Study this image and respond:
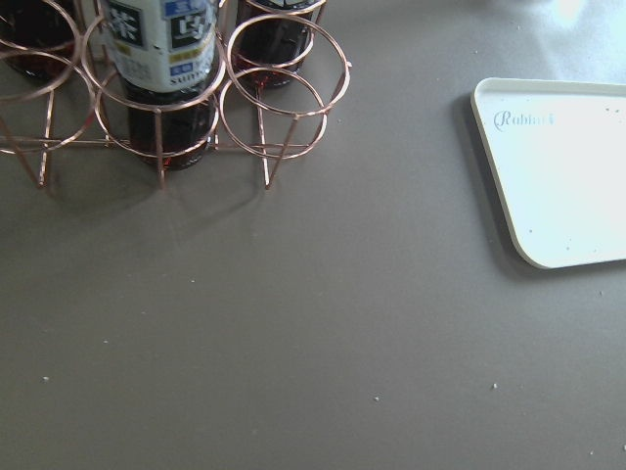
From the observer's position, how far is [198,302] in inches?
13.86

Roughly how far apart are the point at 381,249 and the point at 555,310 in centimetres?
18.5

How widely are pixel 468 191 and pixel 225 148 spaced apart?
244mm

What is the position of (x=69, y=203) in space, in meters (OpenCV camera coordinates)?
(-0.188, -0.027, 0.350)

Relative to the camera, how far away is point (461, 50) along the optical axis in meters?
0.530

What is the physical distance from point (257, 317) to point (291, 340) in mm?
33

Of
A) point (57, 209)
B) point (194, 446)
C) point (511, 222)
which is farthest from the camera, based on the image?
point (511, 222)

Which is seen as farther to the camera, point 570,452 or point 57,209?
point 570,452

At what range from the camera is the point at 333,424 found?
1.145 feet

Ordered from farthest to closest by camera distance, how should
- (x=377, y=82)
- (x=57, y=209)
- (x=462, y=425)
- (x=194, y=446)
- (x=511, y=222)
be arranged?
(x=377, y=82), (x=511, y=222), (x=462, y=425), (x=57, y=209), (x=194, y=446)

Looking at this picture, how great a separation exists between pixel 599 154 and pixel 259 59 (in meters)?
0.410

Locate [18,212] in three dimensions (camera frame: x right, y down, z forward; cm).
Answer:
(-22.0, -1.8, 33.8)

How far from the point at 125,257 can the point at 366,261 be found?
199mm

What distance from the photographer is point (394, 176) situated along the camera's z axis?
0.444 meters

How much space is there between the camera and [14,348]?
30.8cm

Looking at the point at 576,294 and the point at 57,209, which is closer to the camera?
the point at 57,209

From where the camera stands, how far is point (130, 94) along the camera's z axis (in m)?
0.286

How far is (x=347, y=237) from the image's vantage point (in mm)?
407

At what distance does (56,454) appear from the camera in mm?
294

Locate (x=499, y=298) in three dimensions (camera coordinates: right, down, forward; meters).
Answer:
(0.175, 0.057, 0.429)

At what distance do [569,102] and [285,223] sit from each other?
0.399 meters

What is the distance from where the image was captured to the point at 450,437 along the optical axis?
0.371 meters

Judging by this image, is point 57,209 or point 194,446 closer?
point 194,446
